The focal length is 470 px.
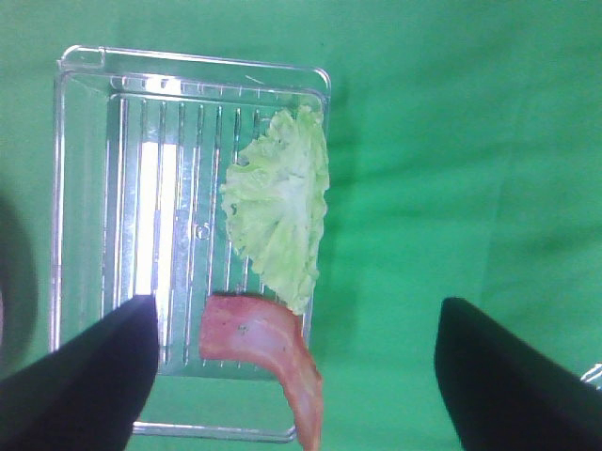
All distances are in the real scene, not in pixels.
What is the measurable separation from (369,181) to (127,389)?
0.212 meters

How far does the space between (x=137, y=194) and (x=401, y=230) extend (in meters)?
0.162

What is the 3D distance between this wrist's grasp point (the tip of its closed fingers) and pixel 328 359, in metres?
0.193

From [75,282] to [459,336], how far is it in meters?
0.246

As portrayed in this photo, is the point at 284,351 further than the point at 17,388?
Yes

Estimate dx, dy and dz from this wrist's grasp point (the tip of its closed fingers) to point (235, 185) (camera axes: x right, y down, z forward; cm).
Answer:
(-4.0, -4.6, 16.5)

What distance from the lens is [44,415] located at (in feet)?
0.221

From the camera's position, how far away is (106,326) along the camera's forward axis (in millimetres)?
97

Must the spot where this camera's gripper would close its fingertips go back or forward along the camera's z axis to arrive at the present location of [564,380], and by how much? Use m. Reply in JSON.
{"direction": "back", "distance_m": 0.038}

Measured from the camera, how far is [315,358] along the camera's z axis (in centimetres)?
30.1

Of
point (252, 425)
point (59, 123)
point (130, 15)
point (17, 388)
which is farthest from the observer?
point (252, 425)

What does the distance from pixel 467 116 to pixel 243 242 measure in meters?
0.156

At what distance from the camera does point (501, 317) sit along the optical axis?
0.988ft

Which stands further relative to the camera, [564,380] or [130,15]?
[130,15]

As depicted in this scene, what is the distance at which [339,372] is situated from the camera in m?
0.302

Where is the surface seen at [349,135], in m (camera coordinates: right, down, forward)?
(0.029, -0.044, 0.285)

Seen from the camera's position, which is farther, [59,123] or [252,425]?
[252,425]

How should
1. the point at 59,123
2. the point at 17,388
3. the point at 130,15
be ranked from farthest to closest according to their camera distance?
the point at 130,15 → the point at 59,123 → the point at 17,388

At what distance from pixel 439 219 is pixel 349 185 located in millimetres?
60

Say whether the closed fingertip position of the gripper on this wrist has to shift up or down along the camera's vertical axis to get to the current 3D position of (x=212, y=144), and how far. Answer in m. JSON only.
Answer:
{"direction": "up", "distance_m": 0.070}

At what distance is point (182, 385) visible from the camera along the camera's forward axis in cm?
30.0

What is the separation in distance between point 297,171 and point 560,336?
0.653 ft

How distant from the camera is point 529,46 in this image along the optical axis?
0.282 meters

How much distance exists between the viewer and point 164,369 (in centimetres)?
29.8

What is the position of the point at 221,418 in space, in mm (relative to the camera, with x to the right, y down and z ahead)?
(-51, 135, 304)

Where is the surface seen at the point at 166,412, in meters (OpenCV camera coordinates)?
(-0.086, 0.130, 0.302)

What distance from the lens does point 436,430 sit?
31.0 cm
